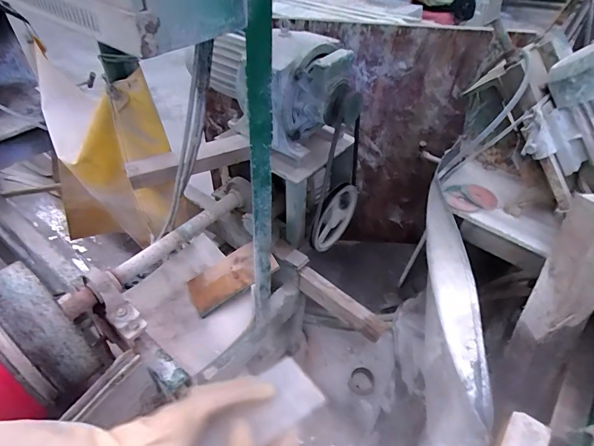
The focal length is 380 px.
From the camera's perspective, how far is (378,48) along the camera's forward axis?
1.07 metres

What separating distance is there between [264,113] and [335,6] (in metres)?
1.33

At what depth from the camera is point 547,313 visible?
0.78m

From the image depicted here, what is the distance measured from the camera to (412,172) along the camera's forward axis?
4.744 feet

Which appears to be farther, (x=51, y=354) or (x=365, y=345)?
(x=365, y=345)

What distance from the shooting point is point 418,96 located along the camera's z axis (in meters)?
1.21

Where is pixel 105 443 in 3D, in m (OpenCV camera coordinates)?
(-0.169, 0.193, 0.333)

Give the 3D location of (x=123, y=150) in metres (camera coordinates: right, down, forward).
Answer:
(-0.407, -0.171, 0.888)

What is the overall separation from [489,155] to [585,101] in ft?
1.12

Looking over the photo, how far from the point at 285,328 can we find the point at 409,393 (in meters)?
0.47

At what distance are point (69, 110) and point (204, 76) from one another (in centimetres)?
67.2

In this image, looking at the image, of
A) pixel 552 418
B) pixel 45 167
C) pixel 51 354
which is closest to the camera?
pixel 51 354

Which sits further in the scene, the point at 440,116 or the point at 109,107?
the point at 440,116

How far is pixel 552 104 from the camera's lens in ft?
2.48

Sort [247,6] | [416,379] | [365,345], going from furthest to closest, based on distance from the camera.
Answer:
[365,345] > [416,379] > [247,6]

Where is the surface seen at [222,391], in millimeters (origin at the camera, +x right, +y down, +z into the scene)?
(-77, 174, 391)

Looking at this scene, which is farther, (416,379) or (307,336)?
(307,336)

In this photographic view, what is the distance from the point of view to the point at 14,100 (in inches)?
44.11

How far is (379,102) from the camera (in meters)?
1.23

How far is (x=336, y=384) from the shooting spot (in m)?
1.30

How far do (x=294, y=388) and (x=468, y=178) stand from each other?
2.906 feet

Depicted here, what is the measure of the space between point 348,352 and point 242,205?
0.72 metres

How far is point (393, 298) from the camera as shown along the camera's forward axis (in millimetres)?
1577
